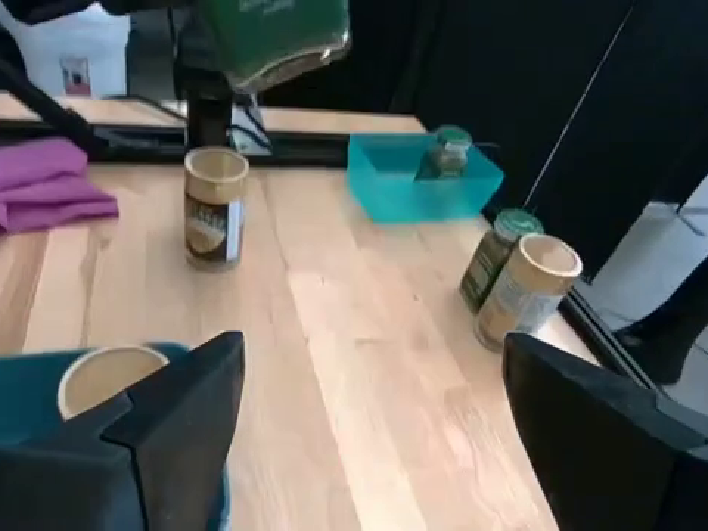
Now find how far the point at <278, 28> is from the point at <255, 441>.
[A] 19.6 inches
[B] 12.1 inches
B
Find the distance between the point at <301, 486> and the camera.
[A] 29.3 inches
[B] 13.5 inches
B
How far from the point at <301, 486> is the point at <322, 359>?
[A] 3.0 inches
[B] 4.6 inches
B
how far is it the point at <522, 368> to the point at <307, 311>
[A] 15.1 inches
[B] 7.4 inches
A
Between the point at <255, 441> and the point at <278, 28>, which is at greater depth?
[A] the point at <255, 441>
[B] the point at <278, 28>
A
